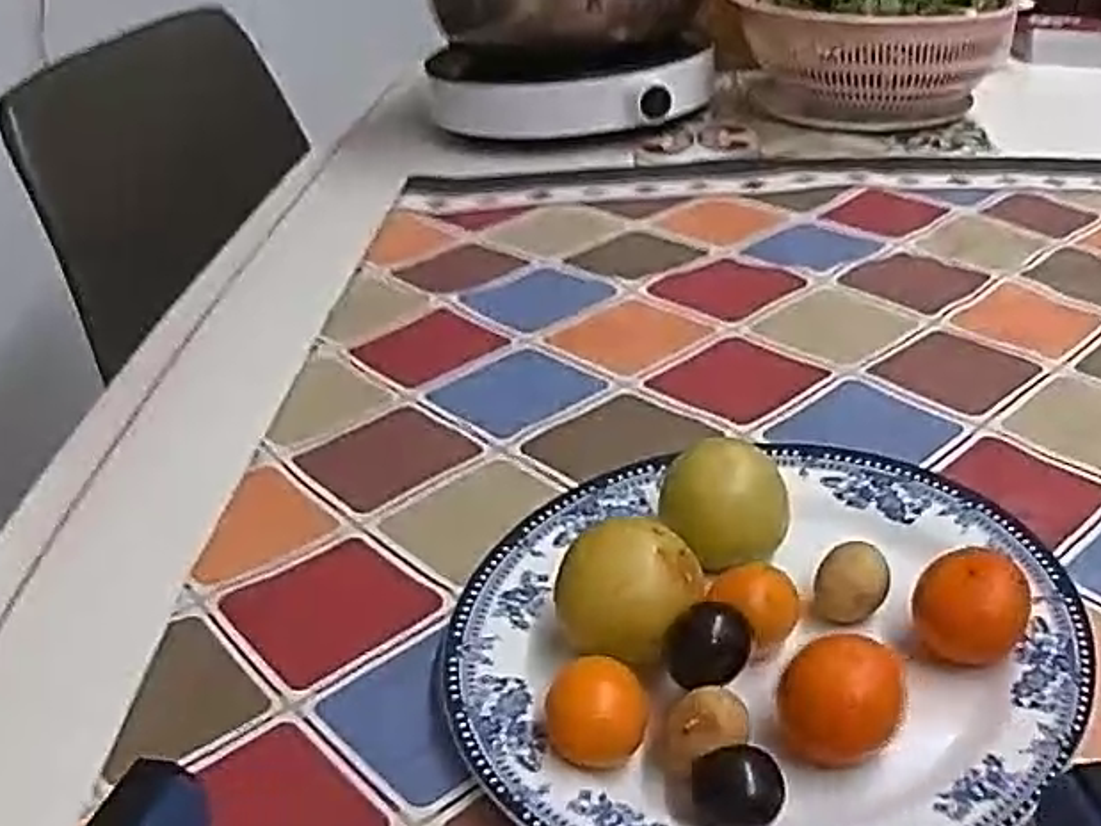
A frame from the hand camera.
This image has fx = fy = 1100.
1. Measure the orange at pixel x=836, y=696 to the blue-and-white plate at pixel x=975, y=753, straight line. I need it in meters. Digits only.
0.049
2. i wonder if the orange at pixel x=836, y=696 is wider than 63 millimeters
no
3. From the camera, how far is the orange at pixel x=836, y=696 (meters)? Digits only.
0.310
